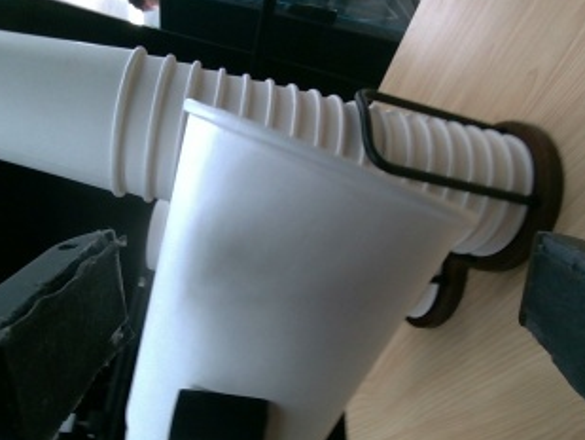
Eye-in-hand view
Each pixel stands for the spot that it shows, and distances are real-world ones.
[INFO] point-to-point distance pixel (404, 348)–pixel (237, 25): 128.5 centimeters
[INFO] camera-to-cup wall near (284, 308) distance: 9.4 centimeters
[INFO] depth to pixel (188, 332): 10.1 centimeters
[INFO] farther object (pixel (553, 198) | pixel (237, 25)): pixel (237, 25)
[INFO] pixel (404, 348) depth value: 41.0 centimeters
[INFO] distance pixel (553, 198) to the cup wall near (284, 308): 22.2 centimeters
